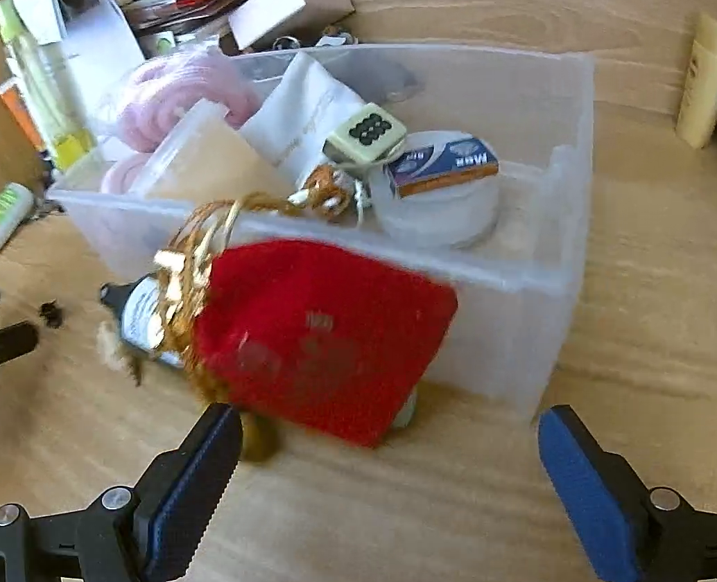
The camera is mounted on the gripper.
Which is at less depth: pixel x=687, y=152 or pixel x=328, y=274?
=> pixel x=328, y=274
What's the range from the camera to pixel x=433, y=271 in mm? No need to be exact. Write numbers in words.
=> one hundred millimetres
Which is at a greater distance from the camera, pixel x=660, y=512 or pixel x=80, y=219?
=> pixel x=80, y=219
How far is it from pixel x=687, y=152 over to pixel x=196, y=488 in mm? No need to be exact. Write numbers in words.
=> three hundred thirty-six millimetres
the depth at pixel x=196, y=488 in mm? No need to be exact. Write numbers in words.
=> seventy-nine millimetres
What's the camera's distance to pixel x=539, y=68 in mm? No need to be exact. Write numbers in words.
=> one hundred eighty-three millimetres
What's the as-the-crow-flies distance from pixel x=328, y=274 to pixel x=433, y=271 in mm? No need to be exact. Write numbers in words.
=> twenty-five millimetres
